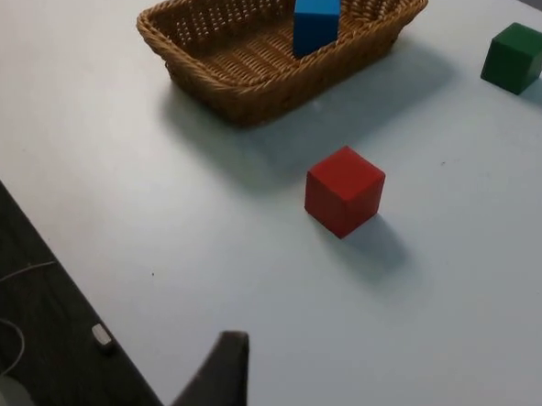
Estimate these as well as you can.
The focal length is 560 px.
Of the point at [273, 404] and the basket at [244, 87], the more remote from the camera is the basket at [244, 87].
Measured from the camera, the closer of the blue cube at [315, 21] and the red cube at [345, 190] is the red cube.
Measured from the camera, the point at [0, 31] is 73 centimetres away.
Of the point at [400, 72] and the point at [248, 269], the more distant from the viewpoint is the point at [400, 72].
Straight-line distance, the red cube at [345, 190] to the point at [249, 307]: 13 centimetres.
